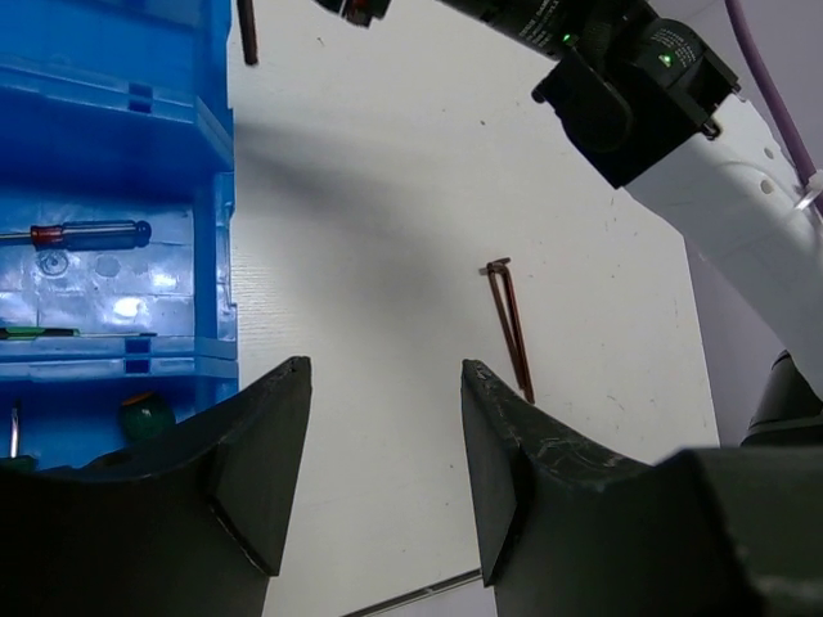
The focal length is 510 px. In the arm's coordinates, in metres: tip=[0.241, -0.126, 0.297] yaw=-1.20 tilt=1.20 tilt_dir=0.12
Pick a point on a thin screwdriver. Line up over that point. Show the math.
Thin screwdriver: at (95, 234)
Spot straight below the gripper: (195, 410)
Error right in the image: about -0.083 m
Error up in the image: about 0.120 m
Image right, in the arm's axes = (cos(yaw), sin(yaw)) = (cos(-1.20), sin(-1.20)) = (0.362, -0.932)
Image up, in the arm's axes = (-sin(yaw), cos(yaw)) = (0.932, 0.362)
Move = error right * image right + error up * image up = -0.083 * (0.362, -0.932) + 0.120 * (0.932, 0.362) = (0.082, 0.121) m
Goal = tip + move = (0.241, -0.126) + (0.082, 0.121) = (0.323, -0.005) m
Distance to move = sqrt(0.082^2 + 0.121^2) = 0.146 m
Lined up to begin with (within 0.02 m)? 0.146 >= 0.02, so no
